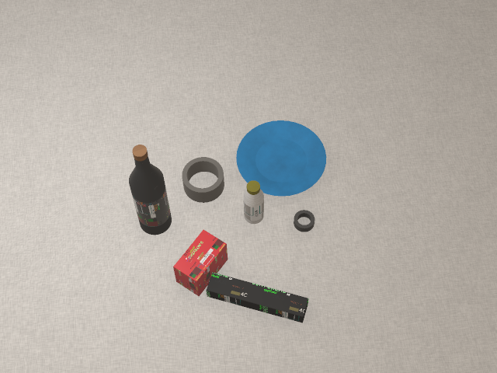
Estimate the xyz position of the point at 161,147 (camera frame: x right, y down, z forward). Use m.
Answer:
(-0.215, -0.098, 2.091)

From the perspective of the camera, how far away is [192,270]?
1.829 m

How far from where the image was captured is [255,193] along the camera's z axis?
6.140 ft

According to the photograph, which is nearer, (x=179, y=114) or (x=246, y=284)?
(x=246, y=284)

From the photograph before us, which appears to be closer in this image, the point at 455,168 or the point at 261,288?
the point at 261,288

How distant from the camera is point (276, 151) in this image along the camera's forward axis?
81.66 inches

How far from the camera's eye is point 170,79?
219.9 centimetres

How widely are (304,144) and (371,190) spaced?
0.202m

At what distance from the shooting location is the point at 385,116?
2128mm

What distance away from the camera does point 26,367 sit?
1806mm

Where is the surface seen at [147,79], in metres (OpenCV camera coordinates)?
(-0.263, -0.279, 2.200)

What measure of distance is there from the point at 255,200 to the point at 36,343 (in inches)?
22.46

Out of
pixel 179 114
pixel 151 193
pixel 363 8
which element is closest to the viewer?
pixel 151 193

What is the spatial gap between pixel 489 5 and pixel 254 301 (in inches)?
43.37

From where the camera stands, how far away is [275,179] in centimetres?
203.3

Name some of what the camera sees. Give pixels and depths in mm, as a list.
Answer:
- bottle [253,203]: 1894 mm
- box [257,297]: 1842 mm

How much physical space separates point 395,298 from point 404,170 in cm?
33.8

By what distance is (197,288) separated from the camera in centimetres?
184.6
